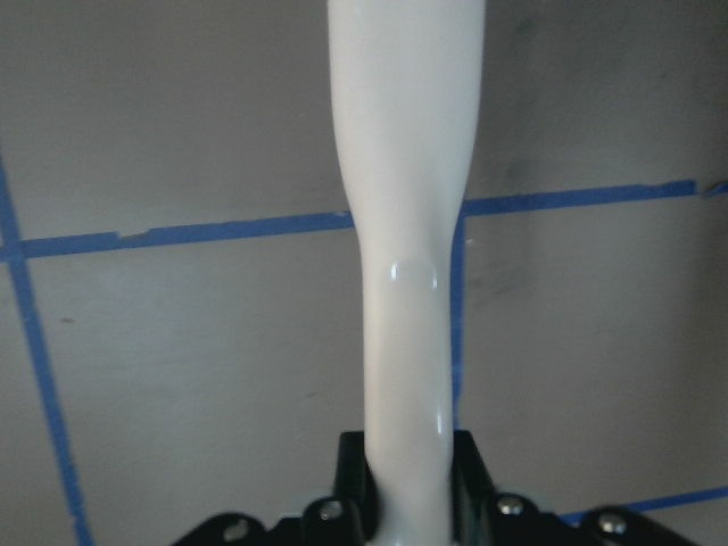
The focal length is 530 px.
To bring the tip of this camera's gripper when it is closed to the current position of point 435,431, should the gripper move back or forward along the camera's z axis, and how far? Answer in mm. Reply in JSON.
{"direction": "back", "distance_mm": 27}

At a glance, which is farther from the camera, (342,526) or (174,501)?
(174,501)

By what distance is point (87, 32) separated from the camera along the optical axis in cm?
25.6

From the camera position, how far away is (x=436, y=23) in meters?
0.125

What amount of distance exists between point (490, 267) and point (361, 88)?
0.695 ft

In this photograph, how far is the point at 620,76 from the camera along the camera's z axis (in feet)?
0.979

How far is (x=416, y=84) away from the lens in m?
0.126

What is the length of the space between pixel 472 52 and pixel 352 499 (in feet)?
0.365

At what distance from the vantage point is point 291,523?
11.6 cm

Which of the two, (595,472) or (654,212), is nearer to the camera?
(654,212)

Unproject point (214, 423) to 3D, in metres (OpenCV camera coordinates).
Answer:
(-0.094, 0.092, 0.328)

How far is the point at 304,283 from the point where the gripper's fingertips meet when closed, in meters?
0.165

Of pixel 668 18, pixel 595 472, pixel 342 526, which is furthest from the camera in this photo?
pixel 595 472

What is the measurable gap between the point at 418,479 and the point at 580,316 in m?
0.246

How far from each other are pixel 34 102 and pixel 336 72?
0.205 m

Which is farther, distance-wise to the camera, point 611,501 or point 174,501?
point 611,501

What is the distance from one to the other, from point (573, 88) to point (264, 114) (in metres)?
0.173

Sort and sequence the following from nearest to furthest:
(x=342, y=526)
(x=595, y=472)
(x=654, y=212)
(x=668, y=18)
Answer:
(x=342, y=526)
(x=668, y=18)
(x=654, y=212)
(x=595, y=472)

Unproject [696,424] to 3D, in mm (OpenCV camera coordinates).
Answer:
(241, 109, 382)

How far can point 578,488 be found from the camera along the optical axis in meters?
0.384

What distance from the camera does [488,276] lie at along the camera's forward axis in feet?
1.062

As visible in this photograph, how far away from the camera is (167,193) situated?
0.283 m

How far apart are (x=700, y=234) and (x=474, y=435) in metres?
0.194

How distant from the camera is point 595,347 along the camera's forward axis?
1.147ft

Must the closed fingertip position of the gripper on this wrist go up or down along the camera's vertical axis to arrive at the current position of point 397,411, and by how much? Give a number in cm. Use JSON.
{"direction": "up", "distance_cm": 2.4}

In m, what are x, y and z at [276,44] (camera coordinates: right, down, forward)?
(-0.045, -0.117, 0.269)

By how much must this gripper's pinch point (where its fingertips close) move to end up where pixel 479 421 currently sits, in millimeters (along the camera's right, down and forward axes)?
(64, 41, 194)
